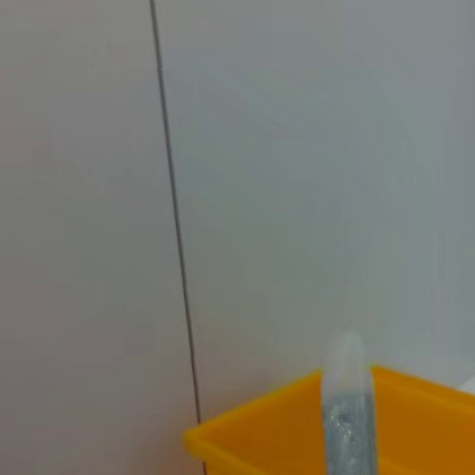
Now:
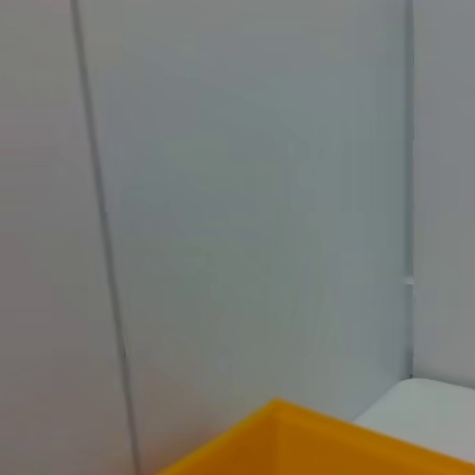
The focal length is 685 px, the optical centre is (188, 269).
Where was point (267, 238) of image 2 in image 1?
[349, 191]
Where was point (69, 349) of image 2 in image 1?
[132, 277]
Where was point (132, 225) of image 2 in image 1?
[204, 157]
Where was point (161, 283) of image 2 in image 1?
[232, 223]
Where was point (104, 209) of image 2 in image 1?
[175, 136]
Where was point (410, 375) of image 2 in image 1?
out of view
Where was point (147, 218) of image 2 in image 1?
[219, 152]
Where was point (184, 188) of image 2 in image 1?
[261, 126]
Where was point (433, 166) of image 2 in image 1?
out of view
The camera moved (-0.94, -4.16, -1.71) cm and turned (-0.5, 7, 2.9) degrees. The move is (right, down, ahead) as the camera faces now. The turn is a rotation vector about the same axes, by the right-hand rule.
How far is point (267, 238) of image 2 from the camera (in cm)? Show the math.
In image 1: (349, 191)
Lens distortion: small
Without the rotation = (349, 191) rotated by (0.5, -7, -2.9) degrees = (259, 181)
Disparity in y = 181 - 238 = -57 px
Pixels from centre = 181 - 269 = -88 px
Depth = (focal length * move down - pixels from centre * move ahead) / disparity = (685 * (-4.16) - (-88) * (-1.71)) / (-57) = (-2849.6 - 150.48) / (-57) = -3000.08 / (-57) = 52.6 cm
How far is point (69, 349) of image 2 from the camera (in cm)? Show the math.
In image 1: (132, 277)
Lens distortion: small
Without the rotation = (132, 277) rotated by (0.5, -7, -2.9) degrees = (47, 276)
Disparity in y = 276 - 349 = -73 px
Pixels from centre = 276 - 269 = 7 px
Depth = (focal length * move down - pixels from centre * move ahead) / disparity = (685 * (-4.16) - 7 * (-1.71)) / (-73) = (-2849.6 - (-11.97)) / (-73) = -2837.63 / (-73) = 38.9 cm
